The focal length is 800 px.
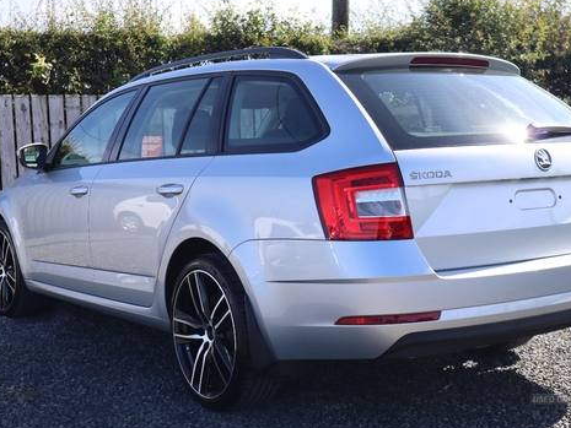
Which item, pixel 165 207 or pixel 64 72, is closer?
pixel 165 207

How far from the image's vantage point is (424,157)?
3.25 meters

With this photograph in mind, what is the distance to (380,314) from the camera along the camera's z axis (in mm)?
3163

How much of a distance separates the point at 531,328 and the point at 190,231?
1623mm

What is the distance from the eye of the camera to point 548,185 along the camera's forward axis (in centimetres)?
351

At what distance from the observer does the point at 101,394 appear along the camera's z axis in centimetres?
428

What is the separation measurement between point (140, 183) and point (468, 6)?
35.5 ft

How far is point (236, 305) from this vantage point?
3628mm

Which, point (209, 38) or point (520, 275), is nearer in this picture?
point (520, 275)

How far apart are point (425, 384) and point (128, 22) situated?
7783mm

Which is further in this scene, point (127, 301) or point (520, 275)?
point (127, 301)

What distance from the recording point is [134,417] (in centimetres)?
391

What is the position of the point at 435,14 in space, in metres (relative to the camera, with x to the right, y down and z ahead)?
(2.59, -3.46, 13.82)

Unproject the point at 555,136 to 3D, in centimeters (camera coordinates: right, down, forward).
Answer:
(124, -36, 366)

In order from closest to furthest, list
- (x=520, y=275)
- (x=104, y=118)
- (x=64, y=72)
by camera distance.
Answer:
(x=520, y=275), (x=104, y=118), (x=64, y=72)

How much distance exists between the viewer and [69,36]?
9883 mm

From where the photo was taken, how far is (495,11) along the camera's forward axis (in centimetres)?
1379

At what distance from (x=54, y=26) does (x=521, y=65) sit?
308 inches

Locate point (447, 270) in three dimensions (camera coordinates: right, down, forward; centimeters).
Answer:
(66, 23, 325)

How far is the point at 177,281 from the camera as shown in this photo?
404 cm

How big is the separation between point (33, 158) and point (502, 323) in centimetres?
366

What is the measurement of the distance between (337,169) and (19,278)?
11.5 ft

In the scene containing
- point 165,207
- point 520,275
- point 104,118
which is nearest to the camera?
point 520,275
